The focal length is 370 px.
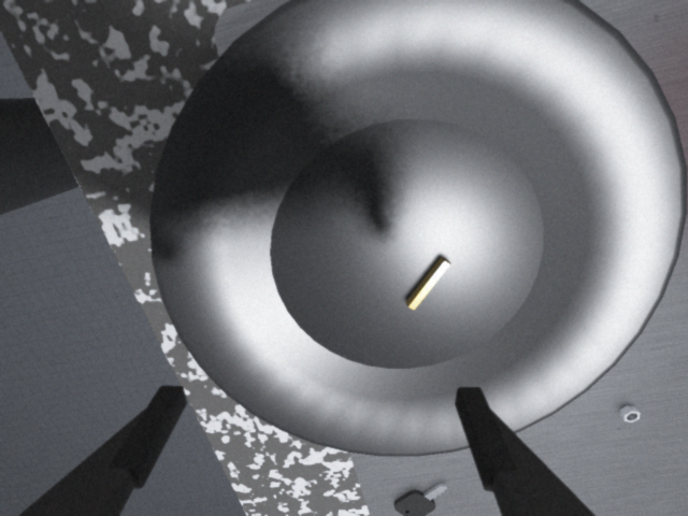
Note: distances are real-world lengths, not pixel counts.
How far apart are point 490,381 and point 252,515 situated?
0.229m

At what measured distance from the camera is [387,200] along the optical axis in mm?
192

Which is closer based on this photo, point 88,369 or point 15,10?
point 15,10

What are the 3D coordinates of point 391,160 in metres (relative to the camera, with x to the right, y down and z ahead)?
(0.024, -0.048, 0.183)

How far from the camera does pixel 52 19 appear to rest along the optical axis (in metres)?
0.165

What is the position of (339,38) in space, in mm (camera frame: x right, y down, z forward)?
(-2, -89, 150)

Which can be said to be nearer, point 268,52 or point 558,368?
point 268,52

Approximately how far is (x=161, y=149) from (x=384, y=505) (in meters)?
0.304

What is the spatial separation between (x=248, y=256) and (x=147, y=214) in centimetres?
5.9

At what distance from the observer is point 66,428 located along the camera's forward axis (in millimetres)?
1539

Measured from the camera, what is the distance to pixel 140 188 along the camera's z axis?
0.196m

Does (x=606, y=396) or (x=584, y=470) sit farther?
(x=584, y=470)

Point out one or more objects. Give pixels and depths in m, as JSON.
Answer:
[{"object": "nut", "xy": [629, 414], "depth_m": 0.254}, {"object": "key", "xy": [418, 501], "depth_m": 0.291}, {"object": "plate", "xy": [403, 182], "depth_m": 0.188}]

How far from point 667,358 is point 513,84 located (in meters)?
0.204

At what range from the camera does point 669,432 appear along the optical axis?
0.261 metres

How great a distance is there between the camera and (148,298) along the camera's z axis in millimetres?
223

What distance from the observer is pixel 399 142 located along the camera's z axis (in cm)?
18.0

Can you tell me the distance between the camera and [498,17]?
145mm
